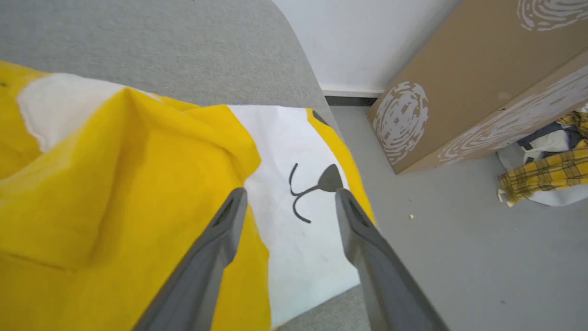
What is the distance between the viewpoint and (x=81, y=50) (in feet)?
0.588

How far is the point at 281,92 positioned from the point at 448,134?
0.544 metres

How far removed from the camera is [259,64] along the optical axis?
0.847 ft

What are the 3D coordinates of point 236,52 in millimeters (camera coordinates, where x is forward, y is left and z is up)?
(252, 63, 123)

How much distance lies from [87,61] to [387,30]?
2.179 feet

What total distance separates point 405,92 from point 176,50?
0.680 m

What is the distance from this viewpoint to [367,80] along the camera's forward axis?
2.542 ft

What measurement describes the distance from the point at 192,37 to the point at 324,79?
1.743ft

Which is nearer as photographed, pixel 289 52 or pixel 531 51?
pixel 289 52

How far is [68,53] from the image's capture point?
0.174 meters

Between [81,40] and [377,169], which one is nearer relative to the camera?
[81,40]

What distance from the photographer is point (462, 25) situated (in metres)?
0.548

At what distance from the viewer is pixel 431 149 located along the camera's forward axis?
65.7 cm

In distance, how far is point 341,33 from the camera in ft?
1.926

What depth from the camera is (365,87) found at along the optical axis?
81.2 cm

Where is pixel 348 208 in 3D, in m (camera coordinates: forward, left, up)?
(0.091, -0.021, -0.017)

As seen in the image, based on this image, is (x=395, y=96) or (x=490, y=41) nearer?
(x=490, y=41)
